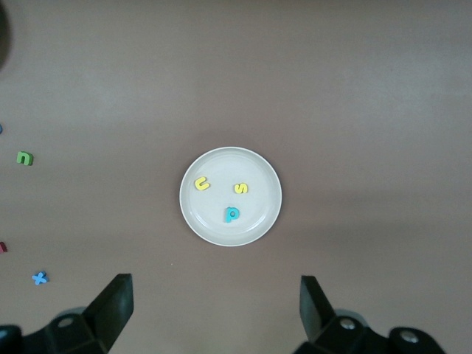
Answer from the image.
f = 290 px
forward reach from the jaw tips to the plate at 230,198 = 407 millimetres.
